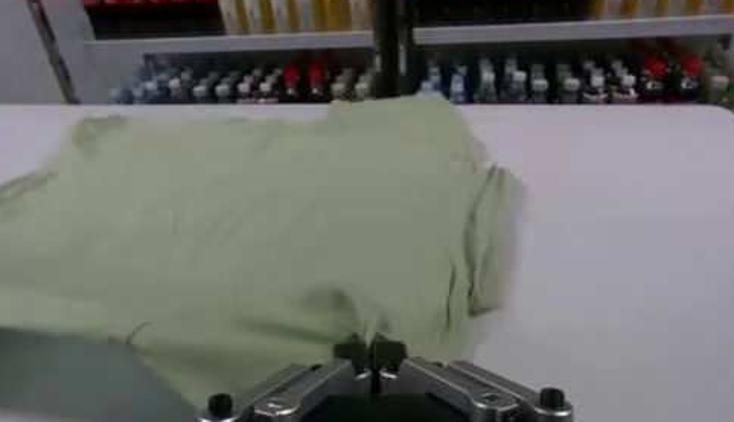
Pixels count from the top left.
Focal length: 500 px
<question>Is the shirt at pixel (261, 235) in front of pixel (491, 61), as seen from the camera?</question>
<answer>yes</answer>
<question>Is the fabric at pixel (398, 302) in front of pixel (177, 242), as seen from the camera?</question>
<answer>yes</answer>
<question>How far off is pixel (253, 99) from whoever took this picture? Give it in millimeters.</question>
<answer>That's 1515mm.</answer>
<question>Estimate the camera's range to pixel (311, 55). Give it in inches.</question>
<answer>That's 63.9in.</answer>
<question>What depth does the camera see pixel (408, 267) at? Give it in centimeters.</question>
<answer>About 40.8cm from the camera.</answer>
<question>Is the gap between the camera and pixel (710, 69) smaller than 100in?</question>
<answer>yes</answer>
